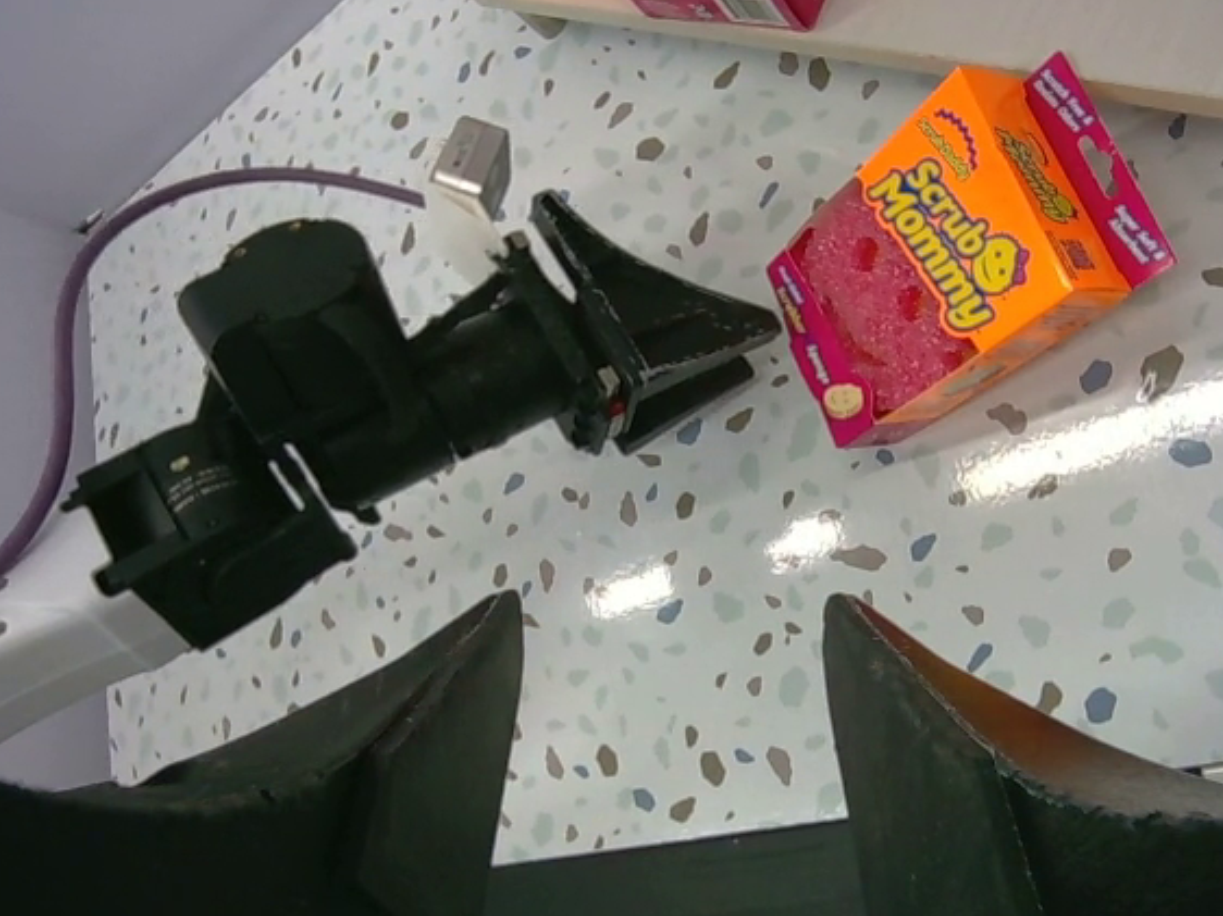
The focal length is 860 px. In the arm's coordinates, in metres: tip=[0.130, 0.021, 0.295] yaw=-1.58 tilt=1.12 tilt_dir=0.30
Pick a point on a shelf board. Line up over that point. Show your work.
Shelf board: pixel (1180, 44)
Spot straight below the gripper: (1016, 635)
Error right in the image ≈ 0.087 m
Error up in the image ≈ 0.217 m
Image right, in the arm's axes = (cos(yaw), sin(yaw)) = (cos(-1.58), sin(-1.58)) = (-0.009, -1.000)
Image up, in the arm's axes = (-sin(yaw), cos(yaw)) = (1.000, -0.009)
Move = error right * image right + error up * image up = 0.087 * (-0.009, -1.000) + 0.217 * (1.000, -0.009) = (0.216, -0.089) m
New position = tip + move = (0.130, 0.021) + (0.216, -0.089) = (0.346, -0.068) m
Distance to move = sqrt(0.216^2 + (-0.089)^2) = 0.234 m
Lined up to begin with (within 0.02 m)? 0.234 >= 0.02, so no
